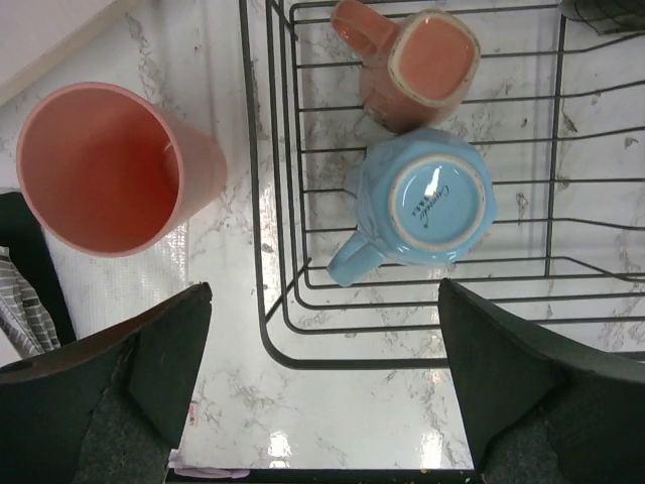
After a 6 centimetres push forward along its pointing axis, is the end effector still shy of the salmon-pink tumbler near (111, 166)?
yep
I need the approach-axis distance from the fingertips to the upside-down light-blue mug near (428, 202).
5.8 centimetres
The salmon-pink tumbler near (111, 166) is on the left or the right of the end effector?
left
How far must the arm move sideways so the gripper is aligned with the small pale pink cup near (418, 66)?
right 4.8 centimetres
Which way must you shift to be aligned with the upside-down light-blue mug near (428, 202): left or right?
right
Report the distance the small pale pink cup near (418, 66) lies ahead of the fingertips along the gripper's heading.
11.6 centimetres
